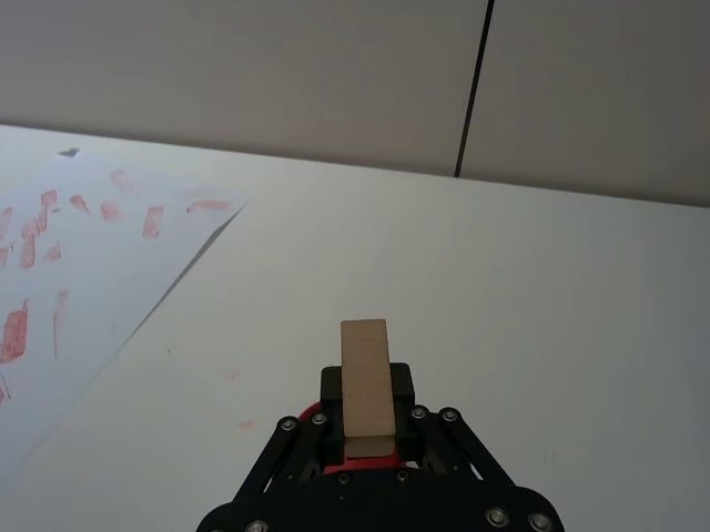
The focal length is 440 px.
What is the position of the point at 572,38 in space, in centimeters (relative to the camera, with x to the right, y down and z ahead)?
(15.5, -16.1, 30.5)

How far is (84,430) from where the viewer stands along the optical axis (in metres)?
0.247

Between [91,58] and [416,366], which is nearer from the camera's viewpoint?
[416,366]

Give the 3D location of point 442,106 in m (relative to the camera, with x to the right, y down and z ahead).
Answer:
(0.074, -0.134, 0.366)

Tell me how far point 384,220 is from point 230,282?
0.135m

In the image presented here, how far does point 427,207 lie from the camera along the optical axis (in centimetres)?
37.7

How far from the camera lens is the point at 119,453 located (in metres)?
0.238

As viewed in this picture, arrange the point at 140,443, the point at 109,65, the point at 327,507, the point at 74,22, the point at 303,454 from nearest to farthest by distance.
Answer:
the point at 327,507, the point at 303,454, the point at 140,443, the point at 74,22, the point at 109,65

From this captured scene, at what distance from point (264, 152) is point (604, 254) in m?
0.319

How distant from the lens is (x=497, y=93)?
347 millimetres

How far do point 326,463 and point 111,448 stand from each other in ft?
0.533

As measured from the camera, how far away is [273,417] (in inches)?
9.97

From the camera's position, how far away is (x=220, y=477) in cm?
23.0

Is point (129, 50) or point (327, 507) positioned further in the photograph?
point (129, 50)

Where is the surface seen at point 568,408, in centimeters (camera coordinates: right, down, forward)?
(12.7, 8.4, 25.6)

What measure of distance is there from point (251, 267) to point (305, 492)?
241 millimetres

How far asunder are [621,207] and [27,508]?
1.512 feet

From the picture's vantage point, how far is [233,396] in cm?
26.2

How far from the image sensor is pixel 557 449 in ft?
0.787

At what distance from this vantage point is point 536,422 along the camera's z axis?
9.85 inches

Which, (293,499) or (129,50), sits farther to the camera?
(129,50)

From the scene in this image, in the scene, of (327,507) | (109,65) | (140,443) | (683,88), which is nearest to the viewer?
(327,507)
